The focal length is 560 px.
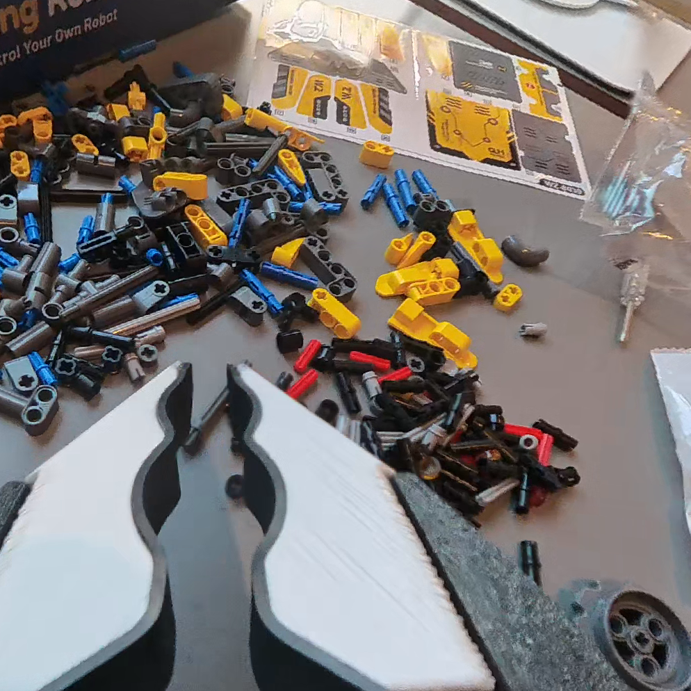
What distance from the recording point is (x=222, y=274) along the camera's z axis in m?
0.220

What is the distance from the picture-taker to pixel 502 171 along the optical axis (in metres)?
0.340

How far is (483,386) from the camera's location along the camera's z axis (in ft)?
0.802

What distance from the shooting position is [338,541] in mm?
82

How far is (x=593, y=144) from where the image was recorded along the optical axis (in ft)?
1.267

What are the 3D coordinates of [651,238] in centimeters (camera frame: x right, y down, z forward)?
(12.0, -4.0, 28.0)

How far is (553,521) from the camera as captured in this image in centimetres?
21.8

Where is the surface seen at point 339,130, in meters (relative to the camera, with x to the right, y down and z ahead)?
(-0.009, -0.106, 0.314)

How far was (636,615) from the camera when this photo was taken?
0.643 ft

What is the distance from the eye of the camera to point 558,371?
264 mm

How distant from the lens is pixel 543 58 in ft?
1.426

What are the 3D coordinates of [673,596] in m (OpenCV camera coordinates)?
(0.110, 0.091, 0.217)
